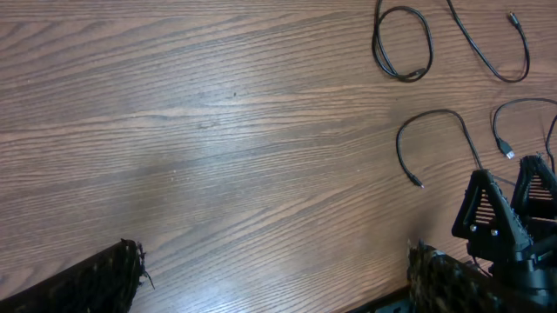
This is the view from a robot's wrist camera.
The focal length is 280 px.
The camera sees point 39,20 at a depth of 0.332 m.
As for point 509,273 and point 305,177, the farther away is point 305,177.
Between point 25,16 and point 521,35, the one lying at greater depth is point 521,35.
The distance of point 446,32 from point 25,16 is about 0.648 m.
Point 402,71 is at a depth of 0.497 m.
